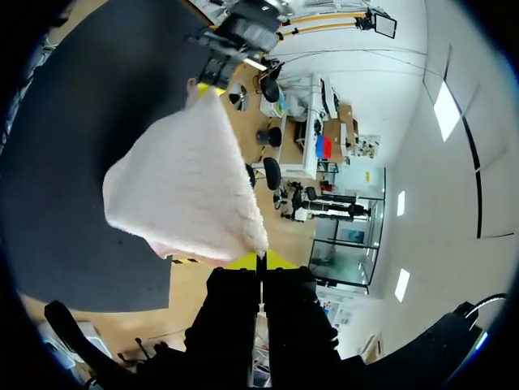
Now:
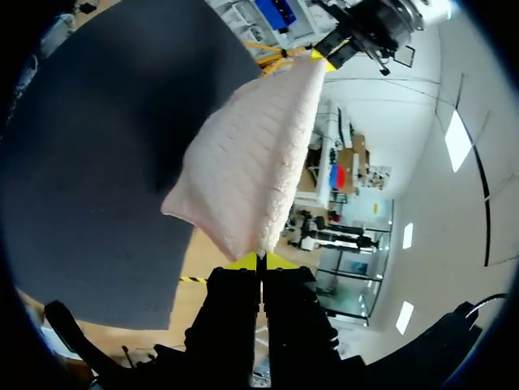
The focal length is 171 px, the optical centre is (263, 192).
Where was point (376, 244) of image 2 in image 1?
[369, 212]
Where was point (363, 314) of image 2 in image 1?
[363, 282]
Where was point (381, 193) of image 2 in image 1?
[372, 162]
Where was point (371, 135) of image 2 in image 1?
[358, 105]
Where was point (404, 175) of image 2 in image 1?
[394, 144]
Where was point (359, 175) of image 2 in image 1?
[348, 145]
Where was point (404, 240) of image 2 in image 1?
[398, 208]
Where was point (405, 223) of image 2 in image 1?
[398, 191]
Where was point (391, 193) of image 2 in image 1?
[382, 161]
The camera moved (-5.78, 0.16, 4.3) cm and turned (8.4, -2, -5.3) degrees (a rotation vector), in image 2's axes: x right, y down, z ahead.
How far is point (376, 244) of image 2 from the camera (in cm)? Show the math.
Same point in image 1: (369, 212)
Lens distortion: too large to triangulate
Depth ≈ 223.4 cm
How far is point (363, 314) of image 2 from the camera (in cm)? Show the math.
Same point in image 1: (363, 282)
Lens distortion: too large to triangulate
Depth ≈ 315.1 cm
